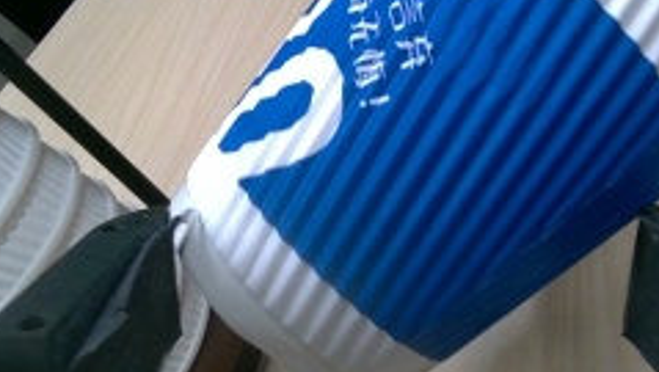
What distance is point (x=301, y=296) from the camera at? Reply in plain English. From where the picture was taken, point (x=301, y=296) is about 9.0 cm away.
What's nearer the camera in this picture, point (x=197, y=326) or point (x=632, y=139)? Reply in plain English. Looking at point (x=197, y=326) and point (x=632, y=139), the camera sits closer to point (x=632, y=139).
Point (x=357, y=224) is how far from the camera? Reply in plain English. The camera sees point (x=357, y=224) at a depth of 8.6 cm.
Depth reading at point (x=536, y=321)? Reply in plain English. From the look of it, point (x=536, y=321) is 15.8 cm from the camera.
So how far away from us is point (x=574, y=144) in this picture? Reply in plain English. Looking through the camera, point (x=574, y=144) is about 8.1 cm away.
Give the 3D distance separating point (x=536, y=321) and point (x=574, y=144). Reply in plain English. The straight-line distance between point (x=536, y=321) and point (x=574, y=144) is 9.0 cm.
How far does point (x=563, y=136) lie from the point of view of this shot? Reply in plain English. Looking through the camera, point (x=563, y=136) is about 8.1 cm away.
